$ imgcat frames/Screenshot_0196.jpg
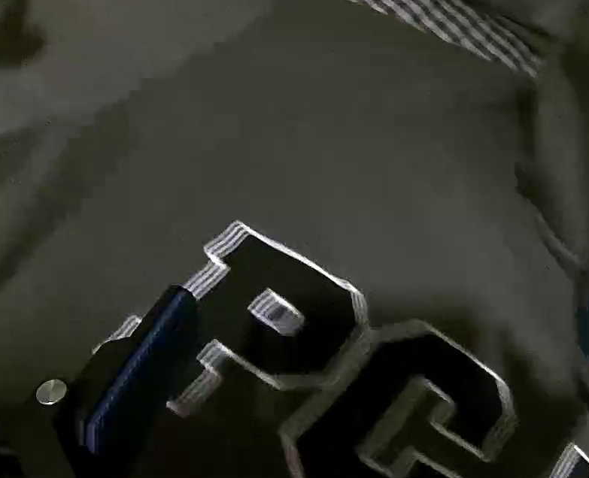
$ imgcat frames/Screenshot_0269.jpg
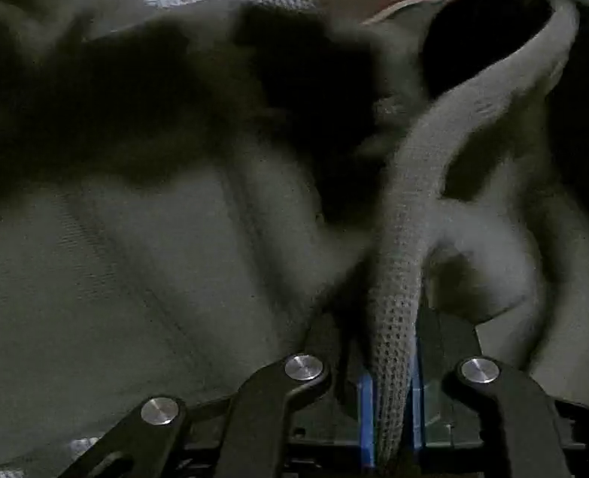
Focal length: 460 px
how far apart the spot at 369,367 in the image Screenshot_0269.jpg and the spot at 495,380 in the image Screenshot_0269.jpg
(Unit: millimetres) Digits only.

23

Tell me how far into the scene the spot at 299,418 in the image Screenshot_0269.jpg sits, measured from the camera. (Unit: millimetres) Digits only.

74

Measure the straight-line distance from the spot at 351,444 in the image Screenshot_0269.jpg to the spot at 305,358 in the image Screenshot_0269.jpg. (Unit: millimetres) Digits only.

19

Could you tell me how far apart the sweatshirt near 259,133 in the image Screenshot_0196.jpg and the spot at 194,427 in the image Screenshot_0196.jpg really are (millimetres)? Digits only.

133

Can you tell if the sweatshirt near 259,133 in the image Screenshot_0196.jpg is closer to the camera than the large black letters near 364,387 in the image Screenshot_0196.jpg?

no

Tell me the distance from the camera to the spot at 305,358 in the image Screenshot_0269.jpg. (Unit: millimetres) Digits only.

84

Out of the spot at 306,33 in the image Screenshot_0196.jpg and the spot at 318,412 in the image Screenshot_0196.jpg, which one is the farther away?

spot at 306,33 in the image Screenshot_0196.jpg

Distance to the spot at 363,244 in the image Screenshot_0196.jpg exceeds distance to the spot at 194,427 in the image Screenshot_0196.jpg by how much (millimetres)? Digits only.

39

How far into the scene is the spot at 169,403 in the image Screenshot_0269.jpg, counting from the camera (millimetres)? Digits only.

75

